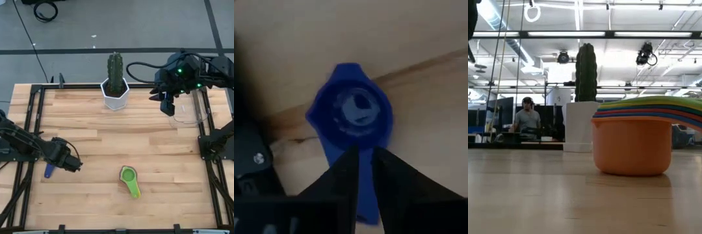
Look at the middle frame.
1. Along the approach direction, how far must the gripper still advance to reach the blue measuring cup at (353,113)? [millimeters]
38
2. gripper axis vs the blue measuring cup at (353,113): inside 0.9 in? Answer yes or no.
Yes.
